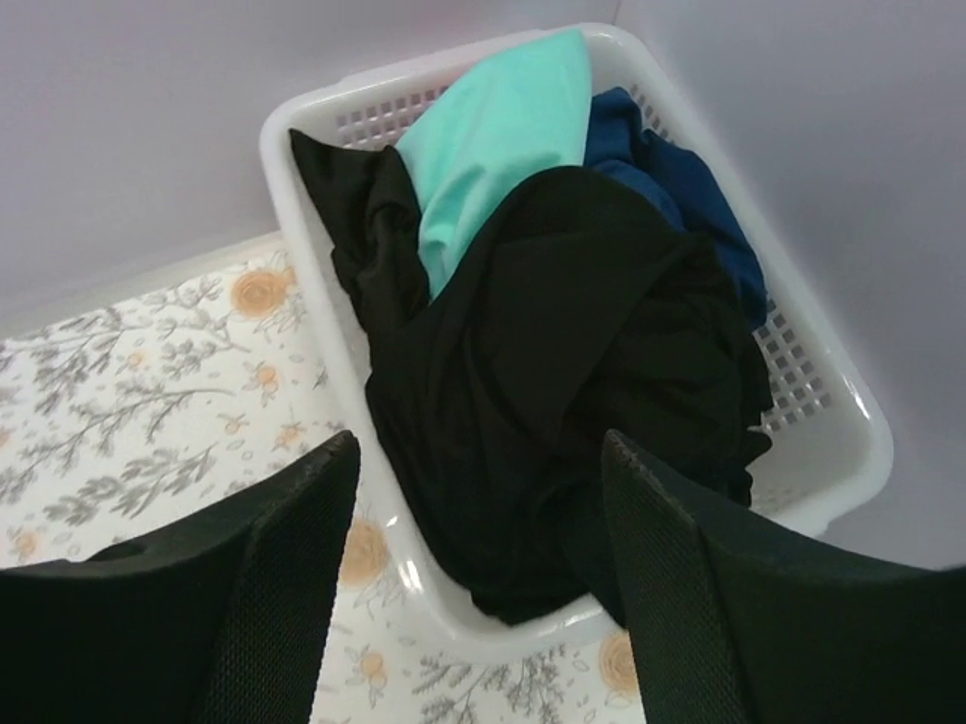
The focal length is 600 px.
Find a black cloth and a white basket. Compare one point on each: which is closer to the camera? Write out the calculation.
Black cloth: at (584, 317), depth ≈ 24.8 cm
White basket: at (830, 460), depth ≈ 32.5 cm
Depths: 24.8 < 32.5
Closer: black cloth
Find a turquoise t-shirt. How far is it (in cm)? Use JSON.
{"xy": [510, 121], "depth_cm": 32.3}
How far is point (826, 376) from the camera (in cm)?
33.0
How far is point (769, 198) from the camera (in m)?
0.35
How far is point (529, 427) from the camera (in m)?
0.26
